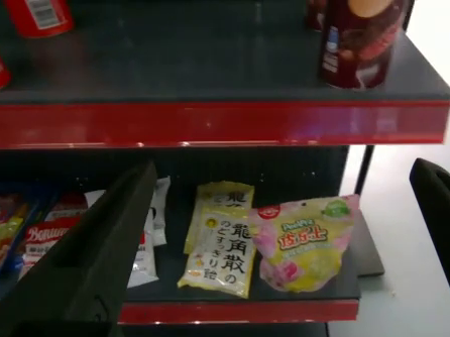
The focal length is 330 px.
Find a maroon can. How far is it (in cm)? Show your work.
Location: (363, 21)
Edges: (323, 39), (391, 45)
Size in the image = √((391 - 323)² + (45 - 39)²) = 68 px
Actual size ≈ 5.7 cm
Depth = focal length × actual size / size in the image = 330 × 5.7 / 68 = 27.7 cm
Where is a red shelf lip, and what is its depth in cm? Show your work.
Location: (292, 122)
Edges: (192, 102), (192, 145)
Size in the image = 145 - 102 = 43 px
Actual size ≈ 3.8 cm
Depth = focal length × actual size / size in the image = 330 × 3.8 / 43 = 29.2 cm
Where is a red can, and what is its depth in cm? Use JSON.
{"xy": [40, 16], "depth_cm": 40.2}
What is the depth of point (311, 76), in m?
0.320
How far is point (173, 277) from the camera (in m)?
0.635
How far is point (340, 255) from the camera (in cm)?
58.6
